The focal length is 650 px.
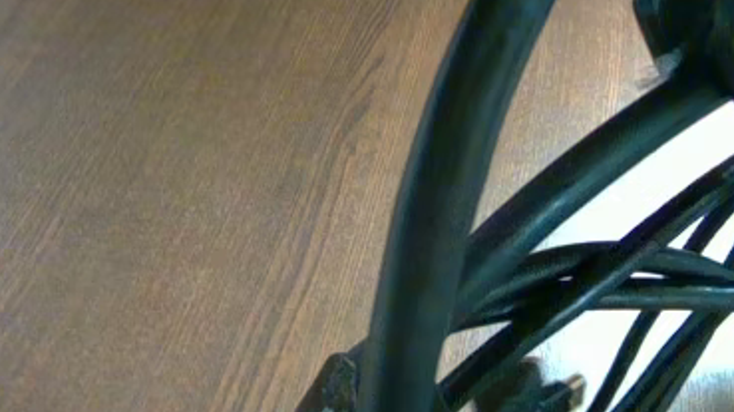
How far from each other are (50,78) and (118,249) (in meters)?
0.176

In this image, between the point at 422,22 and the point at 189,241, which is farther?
the point at 422,22

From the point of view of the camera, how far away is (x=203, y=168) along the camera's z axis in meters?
0.464

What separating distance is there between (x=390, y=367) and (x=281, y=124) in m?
0.432

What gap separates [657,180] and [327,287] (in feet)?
0.817

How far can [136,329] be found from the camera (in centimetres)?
40.0

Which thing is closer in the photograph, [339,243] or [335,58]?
[339,243]

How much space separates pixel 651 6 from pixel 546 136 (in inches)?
16.74

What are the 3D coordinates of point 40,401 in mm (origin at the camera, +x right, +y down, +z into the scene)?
(-184, 110, 377)

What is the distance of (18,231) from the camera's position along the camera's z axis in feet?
1.429

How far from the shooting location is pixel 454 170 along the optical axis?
6.1cm

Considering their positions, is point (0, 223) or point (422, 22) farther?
point (422, 22)

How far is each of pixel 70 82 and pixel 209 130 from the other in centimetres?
12.6

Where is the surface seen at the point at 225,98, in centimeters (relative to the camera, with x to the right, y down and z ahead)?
(-10.9, -8.4, 49.9)

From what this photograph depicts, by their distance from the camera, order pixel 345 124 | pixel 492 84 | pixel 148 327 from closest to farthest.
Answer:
pixel 492 84 < pixel 148 327 < pixel 345 124

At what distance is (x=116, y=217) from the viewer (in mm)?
441

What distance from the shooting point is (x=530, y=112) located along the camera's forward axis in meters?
0.493

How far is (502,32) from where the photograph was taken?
0.059 m

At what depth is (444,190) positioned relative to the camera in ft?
0.203

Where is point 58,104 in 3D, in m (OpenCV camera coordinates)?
(-0.236, -0.078, 0.497)

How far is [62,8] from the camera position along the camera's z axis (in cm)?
55.4

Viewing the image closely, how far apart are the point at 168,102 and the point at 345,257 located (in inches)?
7.58

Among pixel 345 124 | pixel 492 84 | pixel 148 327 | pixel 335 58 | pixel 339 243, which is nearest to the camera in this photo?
pixel 492 84
